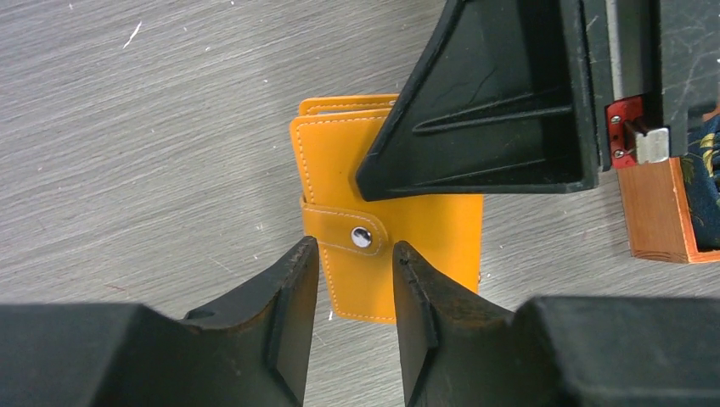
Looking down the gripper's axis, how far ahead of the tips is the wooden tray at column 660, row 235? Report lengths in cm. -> 6.1
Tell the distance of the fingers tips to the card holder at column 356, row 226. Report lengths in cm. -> 1.2
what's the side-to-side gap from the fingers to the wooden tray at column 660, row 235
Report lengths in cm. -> right: 20.7
